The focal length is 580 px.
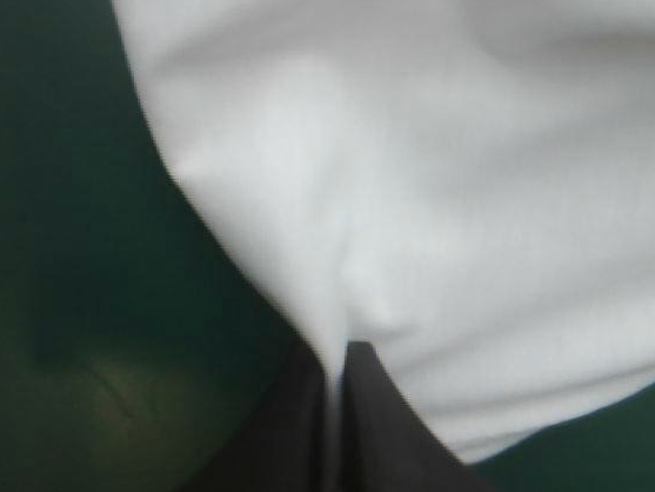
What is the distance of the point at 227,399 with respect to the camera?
0.12m

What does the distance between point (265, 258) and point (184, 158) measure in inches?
0.99

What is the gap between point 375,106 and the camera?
120mm

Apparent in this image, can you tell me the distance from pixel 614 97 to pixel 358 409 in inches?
3.33

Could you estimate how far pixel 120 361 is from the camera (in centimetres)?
12.1

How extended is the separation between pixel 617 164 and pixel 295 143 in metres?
0.07

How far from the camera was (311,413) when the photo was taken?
8.9 cm

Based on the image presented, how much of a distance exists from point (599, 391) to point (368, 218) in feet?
0.21

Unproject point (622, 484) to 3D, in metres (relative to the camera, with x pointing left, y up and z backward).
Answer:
(-0.067, -0.054, -0.134)

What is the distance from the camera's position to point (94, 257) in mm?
116

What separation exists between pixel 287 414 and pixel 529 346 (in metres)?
0.06

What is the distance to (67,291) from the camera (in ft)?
0.39

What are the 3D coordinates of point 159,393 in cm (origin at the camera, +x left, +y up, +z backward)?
(3.5, -3.1, -12.3)

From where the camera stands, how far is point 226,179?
0.375 ft

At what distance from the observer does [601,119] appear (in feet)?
0.40

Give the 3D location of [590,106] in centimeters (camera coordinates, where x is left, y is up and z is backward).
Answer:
(-5.5, 2.9, -12.2)

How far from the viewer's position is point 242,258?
0.12 m

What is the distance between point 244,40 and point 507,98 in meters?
0.06
